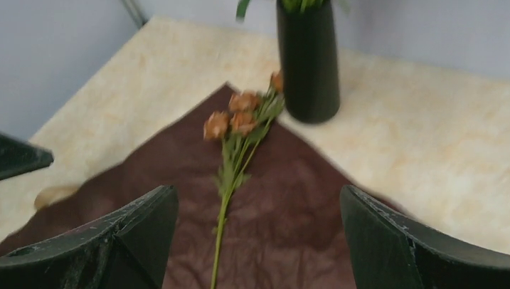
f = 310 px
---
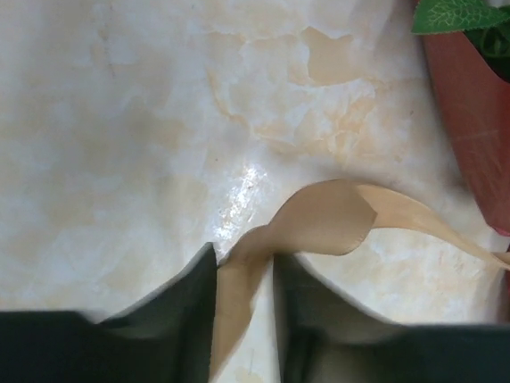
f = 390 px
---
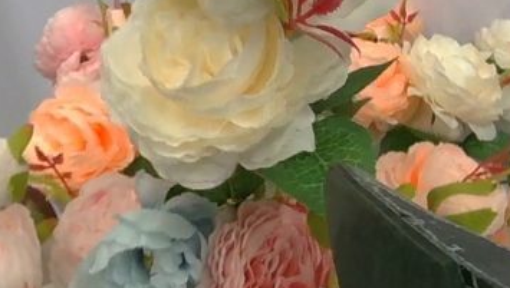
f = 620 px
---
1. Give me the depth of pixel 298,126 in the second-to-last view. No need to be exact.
That's 21 cm.
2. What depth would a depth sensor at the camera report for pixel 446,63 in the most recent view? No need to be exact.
Approximately 38 cm.
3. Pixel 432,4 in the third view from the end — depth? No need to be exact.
Close to 47 cm.
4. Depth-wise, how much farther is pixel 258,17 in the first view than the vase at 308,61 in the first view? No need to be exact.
Just about 24 cm.
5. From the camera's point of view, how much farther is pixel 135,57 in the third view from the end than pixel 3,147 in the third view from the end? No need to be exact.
By about 45 cm.
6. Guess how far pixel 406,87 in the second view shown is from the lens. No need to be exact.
Somewhere near 24 cm.
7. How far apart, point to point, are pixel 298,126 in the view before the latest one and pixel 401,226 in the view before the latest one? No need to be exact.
It comes to 11 cm.
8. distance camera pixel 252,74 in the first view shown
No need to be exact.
65 cm from the camera.
